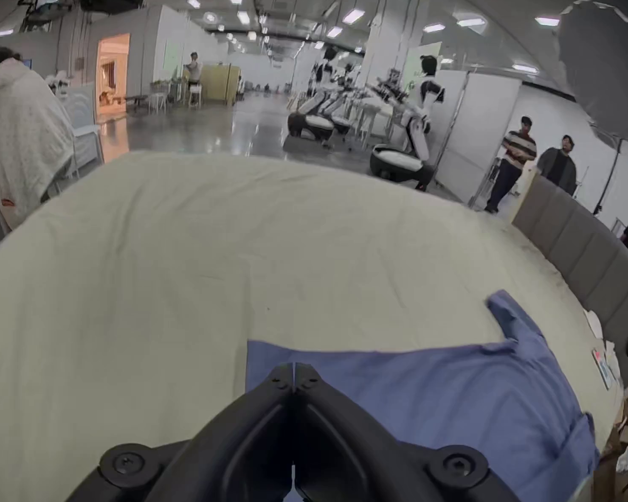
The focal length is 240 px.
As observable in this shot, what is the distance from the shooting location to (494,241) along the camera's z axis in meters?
0.779

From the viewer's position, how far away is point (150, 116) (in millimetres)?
3883

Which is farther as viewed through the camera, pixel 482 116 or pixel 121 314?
pixel 482 116

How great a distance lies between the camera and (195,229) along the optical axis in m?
0.407

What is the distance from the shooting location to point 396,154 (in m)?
2.437

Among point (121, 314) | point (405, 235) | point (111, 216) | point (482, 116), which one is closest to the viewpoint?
point (121, 314)

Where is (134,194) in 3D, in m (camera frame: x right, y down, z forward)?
(-0.425, -0.141, 0.461)

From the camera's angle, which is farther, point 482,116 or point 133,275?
point 482,116

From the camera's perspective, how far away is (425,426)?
0.703 ft

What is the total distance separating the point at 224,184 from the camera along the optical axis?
586 millimetres

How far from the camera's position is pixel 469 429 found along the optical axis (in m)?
0.212

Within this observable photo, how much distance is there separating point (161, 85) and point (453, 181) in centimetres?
693.9

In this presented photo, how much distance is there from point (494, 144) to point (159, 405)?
3.279 meters

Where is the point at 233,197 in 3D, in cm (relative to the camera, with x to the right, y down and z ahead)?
(-18.7, -12.6, 53.5)

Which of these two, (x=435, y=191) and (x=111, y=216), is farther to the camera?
(x=435, y=191)

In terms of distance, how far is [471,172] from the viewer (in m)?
2.541

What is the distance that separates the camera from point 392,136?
15.258 ft

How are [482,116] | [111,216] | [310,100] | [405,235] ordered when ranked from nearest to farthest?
[111,216]
[405,235]
[482,116]
[310,100]

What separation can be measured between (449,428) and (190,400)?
11.81 inches

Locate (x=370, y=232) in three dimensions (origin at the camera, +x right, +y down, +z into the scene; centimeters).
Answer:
(13.1, -4.4, 55.0)

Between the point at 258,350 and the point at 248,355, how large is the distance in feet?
0.045

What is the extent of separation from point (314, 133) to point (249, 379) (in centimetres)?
377.0

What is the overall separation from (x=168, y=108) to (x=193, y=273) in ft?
22.211
